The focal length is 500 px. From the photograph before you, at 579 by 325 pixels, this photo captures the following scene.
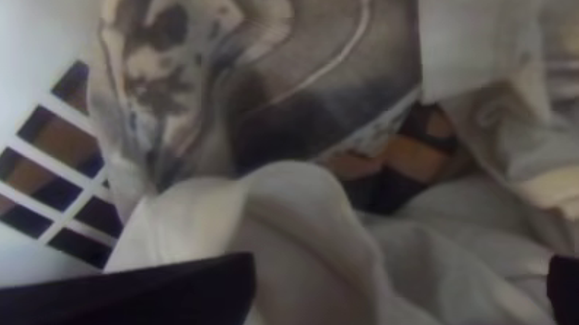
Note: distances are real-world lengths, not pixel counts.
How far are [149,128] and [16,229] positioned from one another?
0.265 feet

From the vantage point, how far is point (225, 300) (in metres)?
0.100

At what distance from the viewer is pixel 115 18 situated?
0.429ft

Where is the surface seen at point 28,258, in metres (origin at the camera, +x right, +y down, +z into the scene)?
(-0.110, 0.040, 0.187)

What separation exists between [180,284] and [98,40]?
0.087 meters

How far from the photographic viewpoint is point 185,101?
0.145 metres

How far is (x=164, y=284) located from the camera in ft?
0.256

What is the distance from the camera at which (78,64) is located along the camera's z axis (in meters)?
0.146

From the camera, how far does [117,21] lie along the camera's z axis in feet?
0.430

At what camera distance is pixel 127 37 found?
0.133 metres

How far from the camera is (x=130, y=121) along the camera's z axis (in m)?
0.146

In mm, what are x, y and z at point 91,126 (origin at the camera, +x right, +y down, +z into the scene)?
(-67, -11, 159)

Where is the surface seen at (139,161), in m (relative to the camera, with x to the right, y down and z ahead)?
(-0.047, 0.000, 0.152)

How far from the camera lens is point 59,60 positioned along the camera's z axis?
143 millimetres
